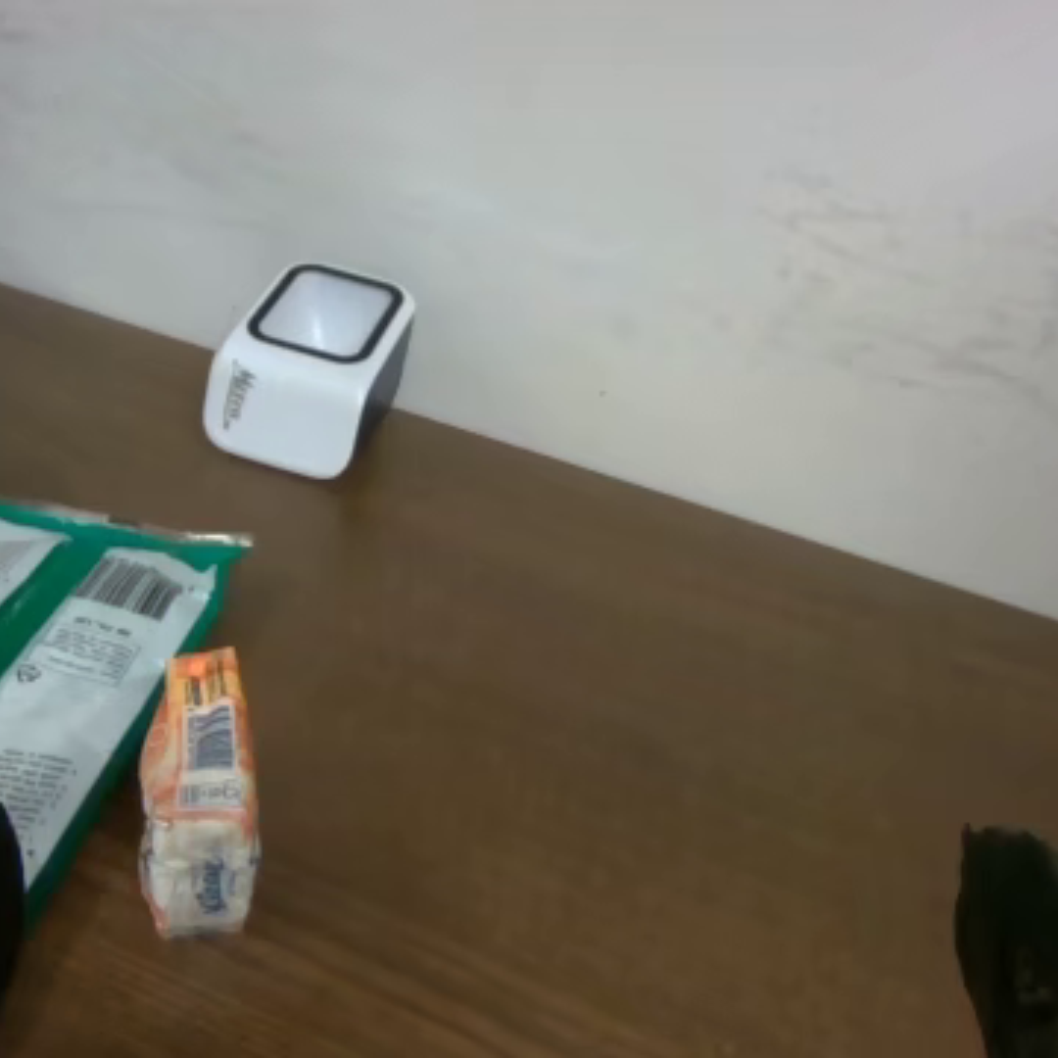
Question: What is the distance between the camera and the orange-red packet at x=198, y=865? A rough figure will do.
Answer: 10 inches

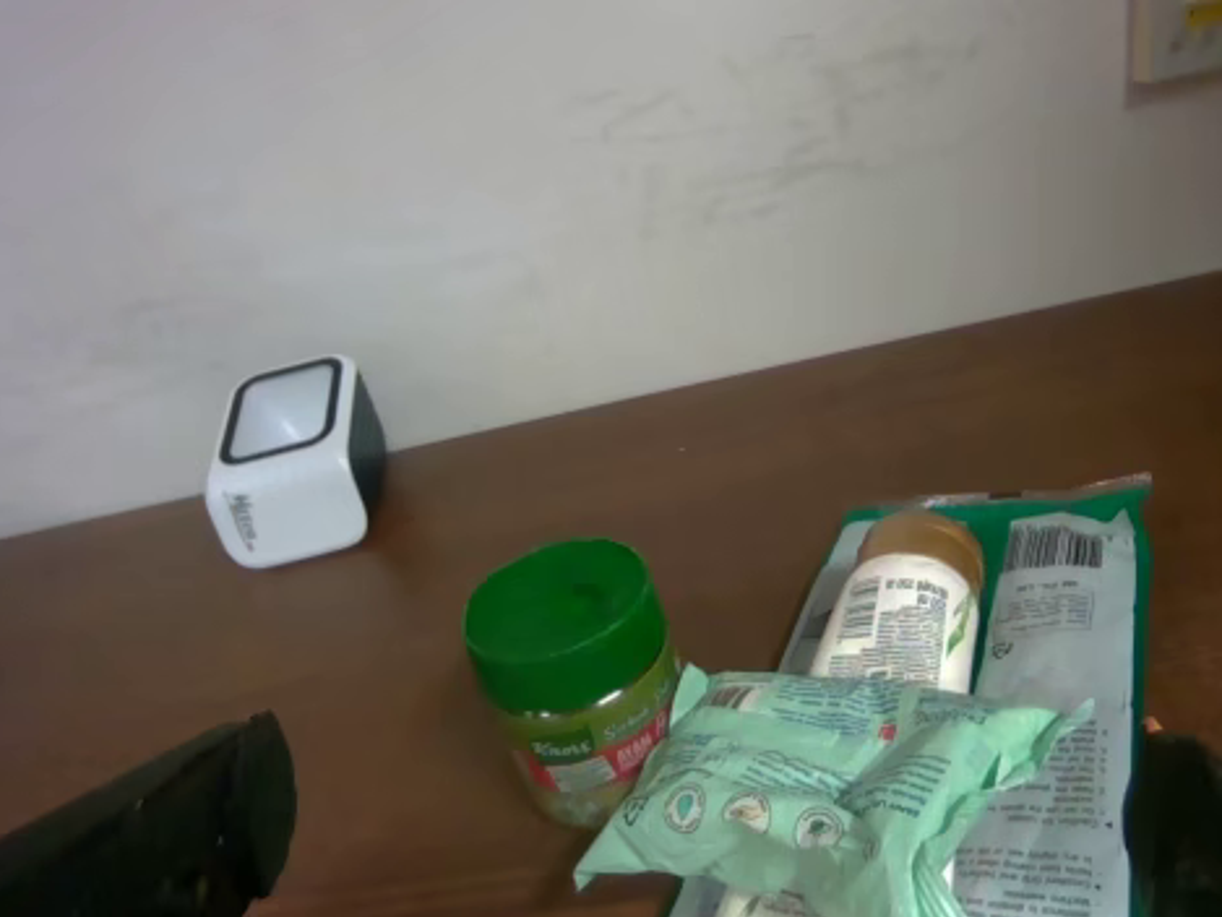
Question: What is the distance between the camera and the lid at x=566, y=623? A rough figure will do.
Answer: 11 inches

